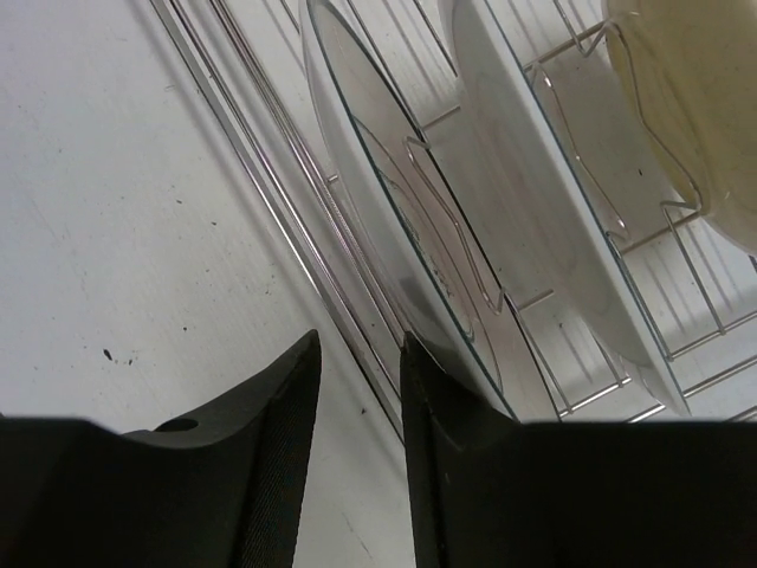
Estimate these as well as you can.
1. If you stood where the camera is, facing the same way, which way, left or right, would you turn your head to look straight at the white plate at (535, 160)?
right
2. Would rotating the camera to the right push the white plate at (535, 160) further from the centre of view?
no
